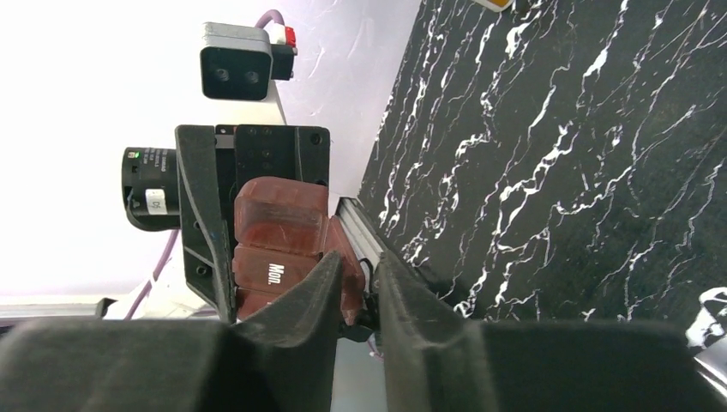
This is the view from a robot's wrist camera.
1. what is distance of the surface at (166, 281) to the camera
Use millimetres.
385 millimetres
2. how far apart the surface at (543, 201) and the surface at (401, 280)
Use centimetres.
35.0 centimetres
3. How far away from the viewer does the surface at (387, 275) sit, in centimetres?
11.1 centimetres
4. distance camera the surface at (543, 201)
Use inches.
15.9 inches
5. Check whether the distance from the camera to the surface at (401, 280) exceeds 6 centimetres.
Yep
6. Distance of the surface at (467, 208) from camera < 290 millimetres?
Nope
